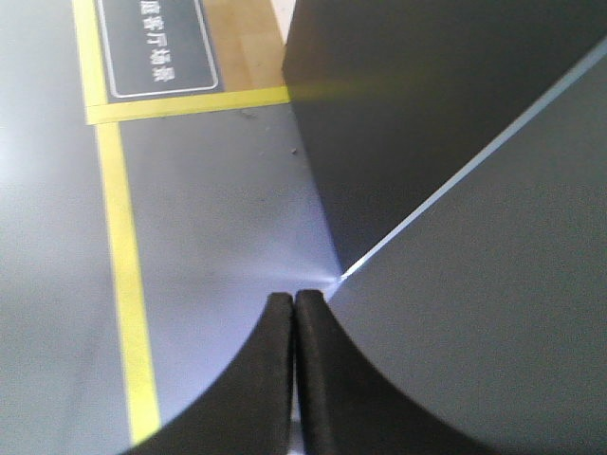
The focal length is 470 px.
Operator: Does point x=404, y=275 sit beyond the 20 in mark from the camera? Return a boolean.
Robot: true
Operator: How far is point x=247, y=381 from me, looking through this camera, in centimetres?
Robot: 7.7 cm
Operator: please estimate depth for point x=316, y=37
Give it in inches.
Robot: 41.0 in
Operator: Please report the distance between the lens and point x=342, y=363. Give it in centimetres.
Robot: 8.2 cm
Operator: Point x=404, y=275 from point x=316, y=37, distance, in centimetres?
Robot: 58.2 cm
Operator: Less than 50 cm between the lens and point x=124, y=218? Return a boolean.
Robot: false
